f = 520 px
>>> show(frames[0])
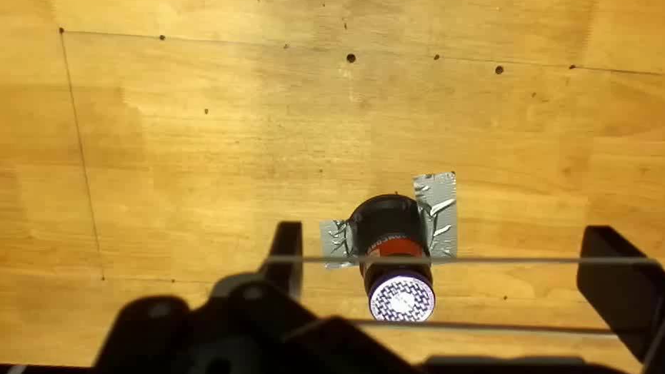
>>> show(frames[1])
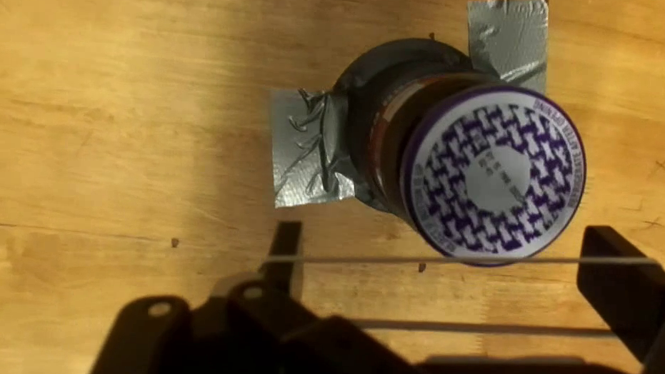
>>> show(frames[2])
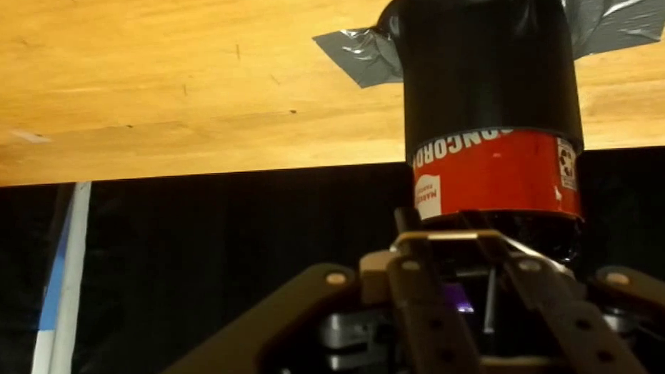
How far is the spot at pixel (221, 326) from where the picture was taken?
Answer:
31.0 in
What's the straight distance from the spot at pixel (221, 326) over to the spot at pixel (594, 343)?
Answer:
29.4 in
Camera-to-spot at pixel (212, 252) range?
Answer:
32.0 in
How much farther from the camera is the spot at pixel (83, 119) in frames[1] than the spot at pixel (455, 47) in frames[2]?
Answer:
3.0 in
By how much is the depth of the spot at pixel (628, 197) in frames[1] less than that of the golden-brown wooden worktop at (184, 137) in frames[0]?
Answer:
10.0 in
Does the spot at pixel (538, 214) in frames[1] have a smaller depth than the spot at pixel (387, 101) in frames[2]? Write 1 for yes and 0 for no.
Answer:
1
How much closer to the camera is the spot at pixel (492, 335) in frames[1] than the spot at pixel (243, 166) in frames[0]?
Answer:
10.0 in
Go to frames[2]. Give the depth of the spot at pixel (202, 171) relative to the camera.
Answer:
21.5 in
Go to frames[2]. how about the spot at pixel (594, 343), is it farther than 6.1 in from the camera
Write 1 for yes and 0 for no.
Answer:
0
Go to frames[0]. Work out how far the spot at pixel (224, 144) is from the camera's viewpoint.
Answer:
23.3 in
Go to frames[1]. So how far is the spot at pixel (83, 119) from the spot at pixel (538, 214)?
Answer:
9.6 in
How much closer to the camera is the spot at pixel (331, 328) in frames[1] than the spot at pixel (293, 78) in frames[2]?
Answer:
8.8 in
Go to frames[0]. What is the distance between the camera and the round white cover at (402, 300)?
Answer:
20.3 in
